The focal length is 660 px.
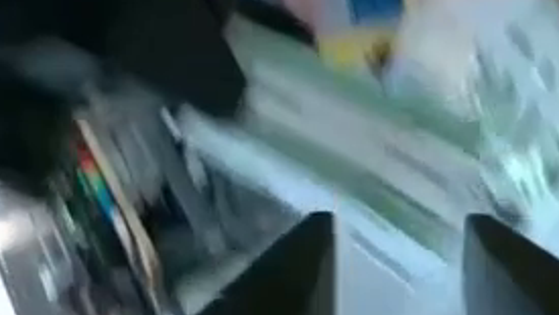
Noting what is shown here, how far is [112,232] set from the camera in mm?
3808

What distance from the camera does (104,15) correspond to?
0.635 feet

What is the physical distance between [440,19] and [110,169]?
3.340m

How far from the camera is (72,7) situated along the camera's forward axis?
0.196 metres

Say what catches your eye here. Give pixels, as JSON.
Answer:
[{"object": "packet", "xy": [370, 149]}]

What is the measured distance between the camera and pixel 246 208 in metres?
3.720

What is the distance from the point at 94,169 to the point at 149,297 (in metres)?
0.757

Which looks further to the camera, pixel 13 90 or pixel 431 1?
pixel 431 1

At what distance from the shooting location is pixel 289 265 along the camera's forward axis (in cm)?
8.4

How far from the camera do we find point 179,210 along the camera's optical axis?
364.1 cm

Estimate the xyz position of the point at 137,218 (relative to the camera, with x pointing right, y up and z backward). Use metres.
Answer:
(-0.720, -0.311, -3.508)

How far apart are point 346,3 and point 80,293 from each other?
3.809 m

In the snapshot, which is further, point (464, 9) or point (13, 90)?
point (464, 9)

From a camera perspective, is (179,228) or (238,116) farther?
(179,228)

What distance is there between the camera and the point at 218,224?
11.696 feet

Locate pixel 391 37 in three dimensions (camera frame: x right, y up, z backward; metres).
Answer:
(0.090, 0.096, -0.517)

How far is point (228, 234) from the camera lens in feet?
12.247

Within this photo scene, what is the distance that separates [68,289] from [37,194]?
3967mm
